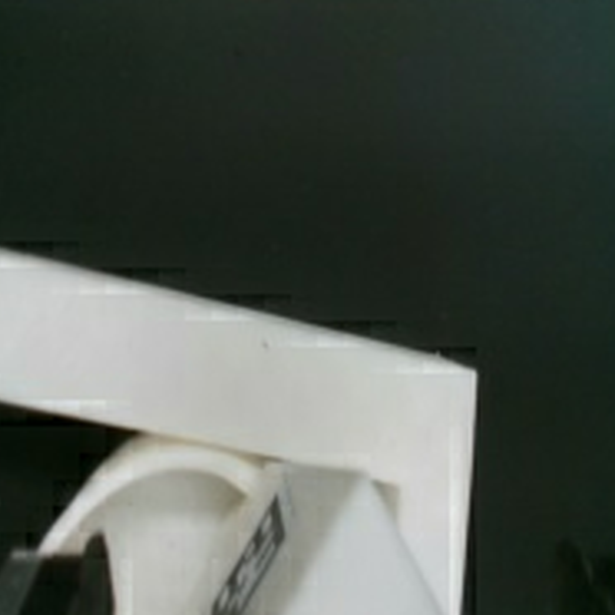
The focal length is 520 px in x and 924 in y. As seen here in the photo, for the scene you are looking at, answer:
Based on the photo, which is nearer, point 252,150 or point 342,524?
point 342,524

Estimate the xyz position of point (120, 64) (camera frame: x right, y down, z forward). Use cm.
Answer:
(-5.7, -4.2, 15.9)

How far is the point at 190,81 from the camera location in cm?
16.2

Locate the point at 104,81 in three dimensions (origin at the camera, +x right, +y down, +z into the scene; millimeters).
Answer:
(-62, -39, 159)

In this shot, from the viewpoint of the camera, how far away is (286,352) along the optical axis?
0.138 m

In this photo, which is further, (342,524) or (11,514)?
(11,514)

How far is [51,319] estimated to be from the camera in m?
0.130

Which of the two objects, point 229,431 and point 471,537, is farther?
point 471,537

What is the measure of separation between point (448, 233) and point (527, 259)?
0.093 feet

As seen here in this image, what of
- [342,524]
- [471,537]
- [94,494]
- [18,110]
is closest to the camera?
[342,524]

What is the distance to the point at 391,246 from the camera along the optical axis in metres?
0.172

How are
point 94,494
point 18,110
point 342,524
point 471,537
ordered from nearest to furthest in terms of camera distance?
point 342,524
point 94,494
point 18,110
point 471,537

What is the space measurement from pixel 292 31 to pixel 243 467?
0.261 ft

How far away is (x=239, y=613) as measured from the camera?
9.9cm

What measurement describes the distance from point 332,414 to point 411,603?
6.1cm

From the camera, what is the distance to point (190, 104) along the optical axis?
0.162m

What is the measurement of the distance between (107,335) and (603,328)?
0.162 meters

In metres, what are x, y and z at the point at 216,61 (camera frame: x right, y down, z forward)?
(-0.028, -0.043, 0.163)

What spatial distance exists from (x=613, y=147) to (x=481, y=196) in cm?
4.8

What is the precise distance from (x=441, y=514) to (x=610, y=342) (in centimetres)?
8.2

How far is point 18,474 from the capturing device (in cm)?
15.7

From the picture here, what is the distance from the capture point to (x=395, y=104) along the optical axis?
17.1cm

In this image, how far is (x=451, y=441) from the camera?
145mm
